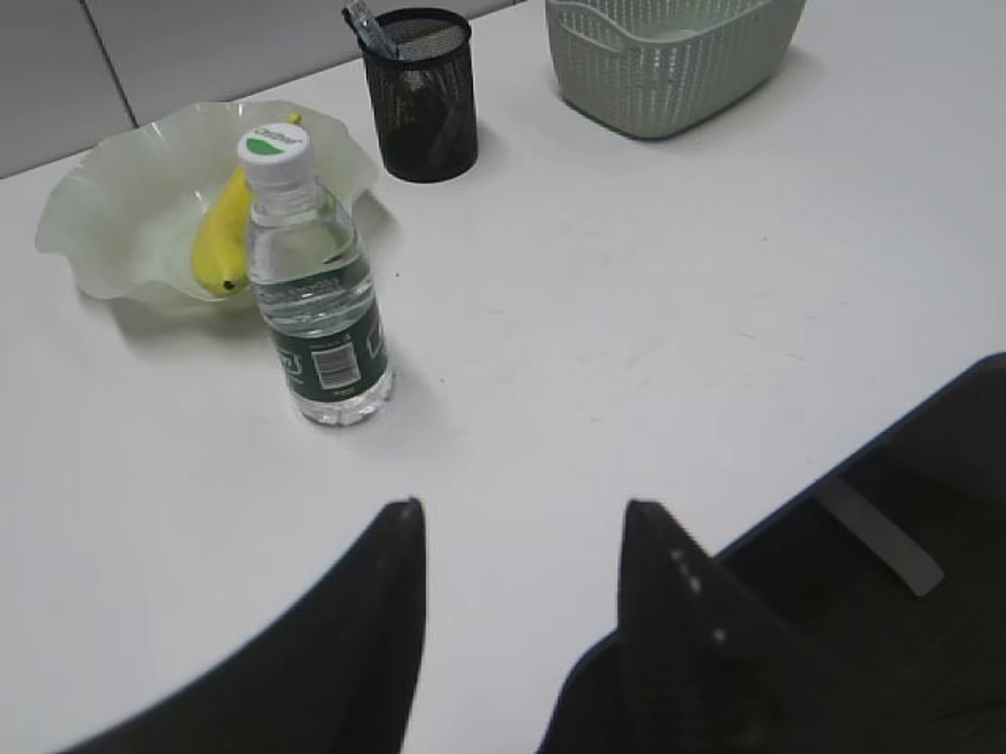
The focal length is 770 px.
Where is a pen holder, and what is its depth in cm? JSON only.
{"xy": [418, 95], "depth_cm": 54.9}
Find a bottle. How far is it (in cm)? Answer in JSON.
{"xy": [316, 283], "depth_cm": 35.7}
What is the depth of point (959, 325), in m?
0.470
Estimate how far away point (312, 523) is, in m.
0.398
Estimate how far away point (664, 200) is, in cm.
56.7
